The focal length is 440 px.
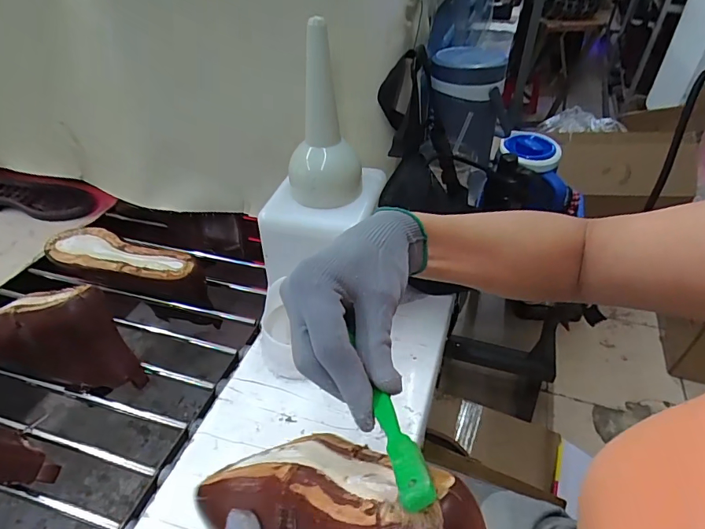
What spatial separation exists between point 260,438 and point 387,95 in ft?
1.420

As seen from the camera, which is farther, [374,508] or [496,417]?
[496,417]

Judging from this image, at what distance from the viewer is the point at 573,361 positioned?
5.175 ft

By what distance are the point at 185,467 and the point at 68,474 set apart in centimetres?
31.3

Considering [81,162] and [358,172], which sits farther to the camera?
[81,162]

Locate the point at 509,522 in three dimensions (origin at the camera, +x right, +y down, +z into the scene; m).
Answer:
(0.173, 0.284, 0.487)

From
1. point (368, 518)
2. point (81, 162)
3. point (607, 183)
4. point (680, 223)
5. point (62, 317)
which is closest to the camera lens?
point (368, 518)

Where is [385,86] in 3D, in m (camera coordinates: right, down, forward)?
(0.041, -0.220, 0.546)

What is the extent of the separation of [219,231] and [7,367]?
0.357 metres

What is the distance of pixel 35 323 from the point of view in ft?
1.747

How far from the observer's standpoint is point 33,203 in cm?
86.0

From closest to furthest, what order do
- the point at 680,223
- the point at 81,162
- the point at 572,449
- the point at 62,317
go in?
the point at 680,223, the point at 62,317, the point at 81,162, the point at 572,449

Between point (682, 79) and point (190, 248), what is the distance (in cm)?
214.2

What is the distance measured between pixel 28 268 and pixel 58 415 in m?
0.250

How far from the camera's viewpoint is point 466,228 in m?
0.350

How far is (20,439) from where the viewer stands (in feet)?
1.667

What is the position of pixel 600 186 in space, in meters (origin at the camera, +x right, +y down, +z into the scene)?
(0.672, -0.212, 1.195)

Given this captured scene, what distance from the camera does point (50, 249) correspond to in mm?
681

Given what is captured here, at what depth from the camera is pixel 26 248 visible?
0.779 meters

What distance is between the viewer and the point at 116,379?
22.25 inches

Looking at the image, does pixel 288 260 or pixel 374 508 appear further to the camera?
pixel 288 260

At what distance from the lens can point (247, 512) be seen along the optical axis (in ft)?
0.855

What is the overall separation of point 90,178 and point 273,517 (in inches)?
29.52
